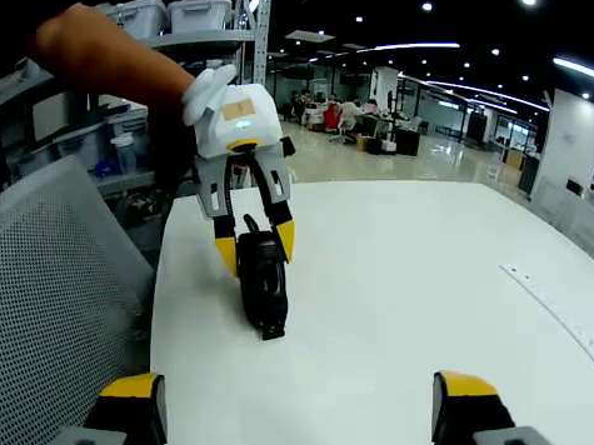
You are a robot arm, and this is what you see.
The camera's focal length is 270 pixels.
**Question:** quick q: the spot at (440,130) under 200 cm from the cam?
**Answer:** no

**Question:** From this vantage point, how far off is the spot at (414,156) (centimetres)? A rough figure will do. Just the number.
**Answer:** 454

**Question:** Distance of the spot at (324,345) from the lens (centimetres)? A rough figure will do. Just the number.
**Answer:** 25

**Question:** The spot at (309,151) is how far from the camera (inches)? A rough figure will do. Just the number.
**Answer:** 163

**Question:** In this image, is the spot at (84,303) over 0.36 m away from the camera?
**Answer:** no

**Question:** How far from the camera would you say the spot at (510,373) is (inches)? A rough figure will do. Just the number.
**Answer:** 8

